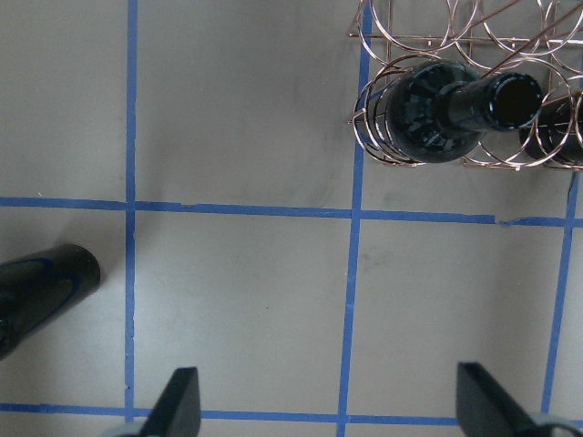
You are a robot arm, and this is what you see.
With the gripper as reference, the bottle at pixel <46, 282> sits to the left.
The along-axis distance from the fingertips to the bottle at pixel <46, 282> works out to 20.8 cm.
